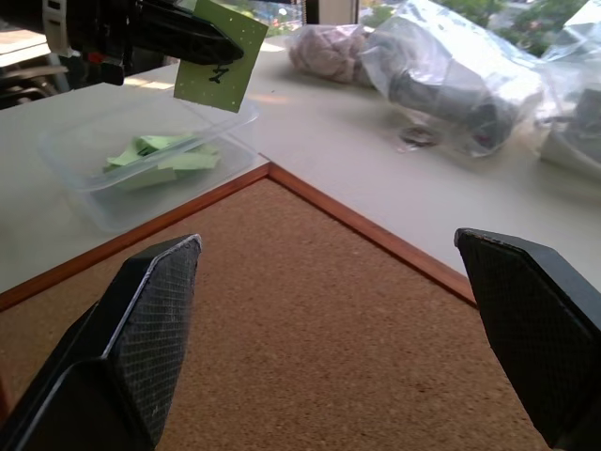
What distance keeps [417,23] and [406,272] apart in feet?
0.978

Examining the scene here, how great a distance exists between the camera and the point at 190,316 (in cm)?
8.7

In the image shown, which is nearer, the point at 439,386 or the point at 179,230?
the point at 439,386

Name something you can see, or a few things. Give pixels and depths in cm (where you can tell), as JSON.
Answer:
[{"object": "clear box", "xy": [141, 183]}, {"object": "green note", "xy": [219, 91], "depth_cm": 29.8}]

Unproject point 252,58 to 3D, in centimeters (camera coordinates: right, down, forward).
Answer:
(-3.4, -12.9, 28.5)

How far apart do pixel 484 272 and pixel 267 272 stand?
0.690 feet

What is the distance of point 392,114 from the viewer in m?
0.498

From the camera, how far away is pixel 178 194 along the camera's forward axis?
0.368 m

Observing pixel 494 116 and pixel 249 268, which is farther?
pixel 494 116

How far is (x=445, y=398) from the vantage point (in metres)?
0.203

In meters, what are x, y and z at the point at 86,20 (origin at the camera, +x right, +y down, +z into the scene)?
(-0.136, -0.134, 0.238)

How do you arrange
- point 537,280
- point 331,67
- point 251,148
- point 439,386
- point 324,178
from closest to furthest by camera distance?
point 537,280
point 439,386
point 324,178
point 251,148
point 331,67

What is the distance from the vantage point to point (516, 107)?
0.381 meters

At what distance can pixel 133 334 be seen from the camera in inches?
2.44

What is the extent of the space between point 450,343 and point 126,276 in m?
0.213

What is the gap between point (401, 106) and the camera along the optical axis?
44.5 cm

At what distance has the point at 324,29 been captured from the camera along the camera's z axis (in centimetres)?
54.1

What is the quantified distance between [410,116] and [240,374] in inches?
14.31
